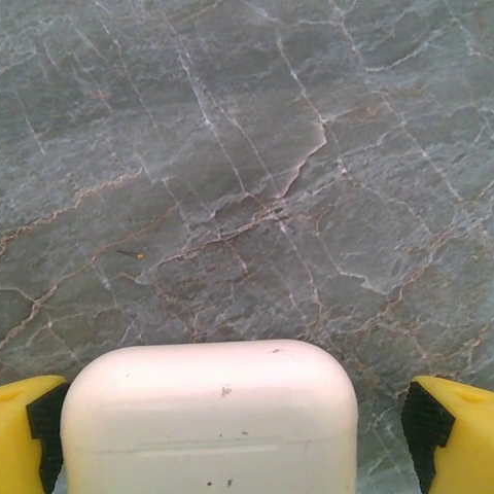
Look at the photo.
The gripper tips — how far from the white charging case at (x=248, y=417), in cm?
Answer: roughly 2.0 cm
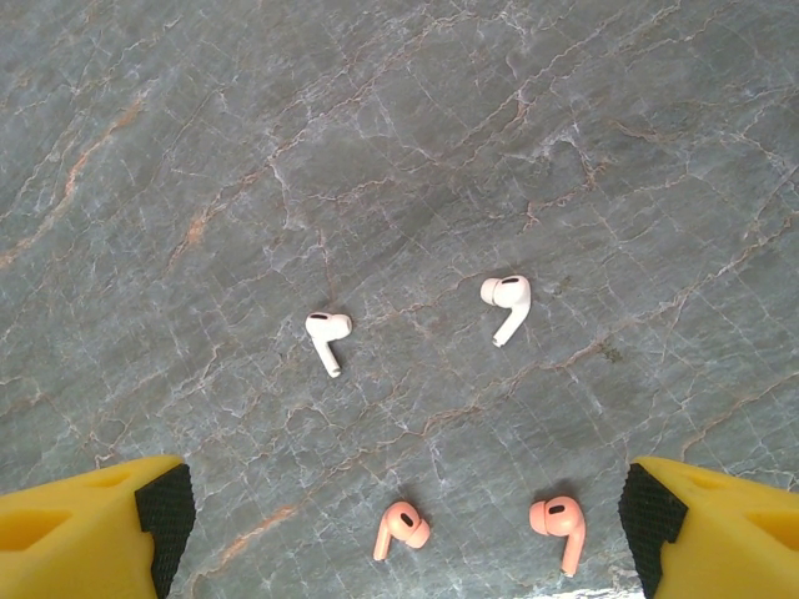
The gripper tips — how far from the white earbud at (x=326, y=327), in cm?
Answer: roughly 15.6 cm
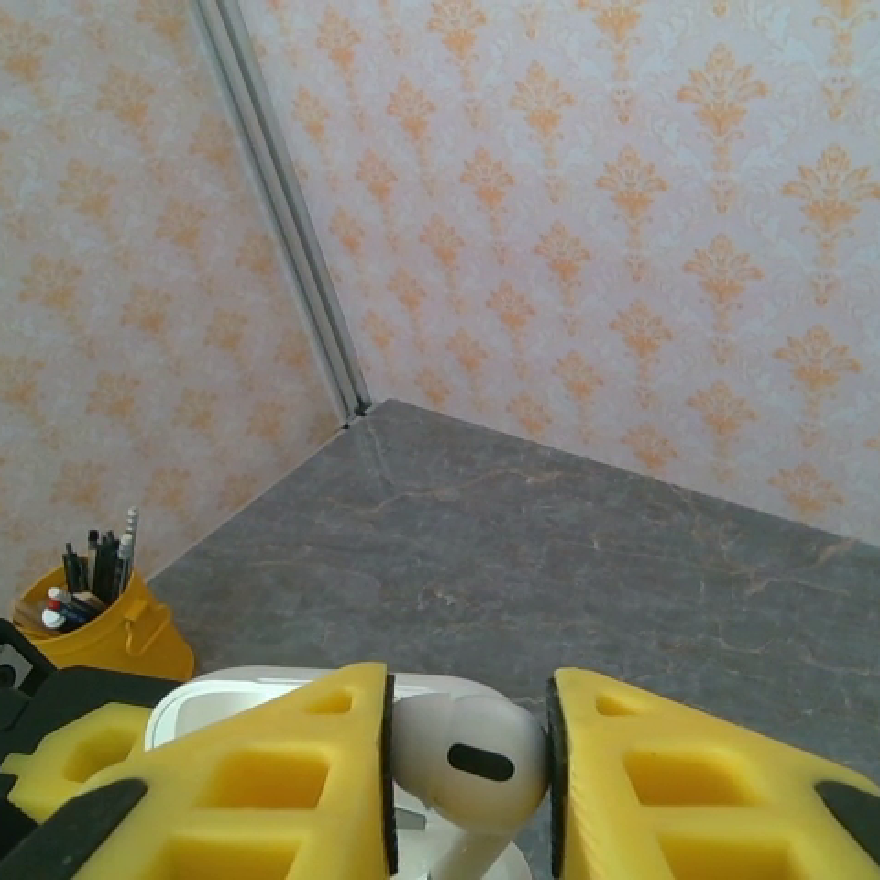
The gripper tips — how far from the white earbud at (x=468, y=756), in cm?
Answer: roughly 1.0 cm
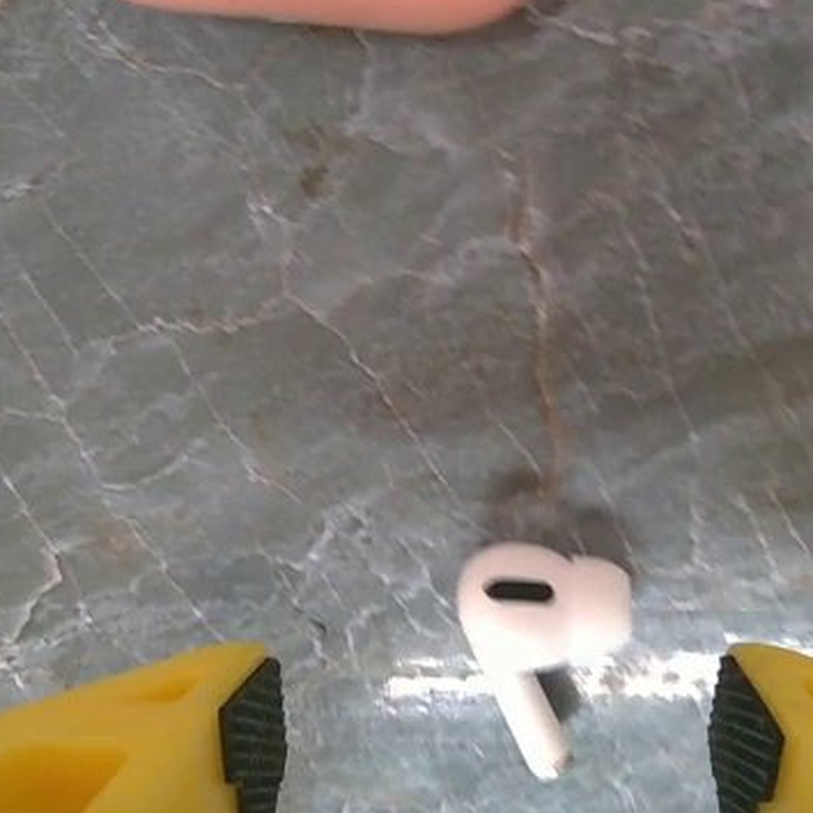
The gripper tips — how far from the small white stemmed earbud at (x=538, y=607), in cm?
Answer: roughly 1.5 cm
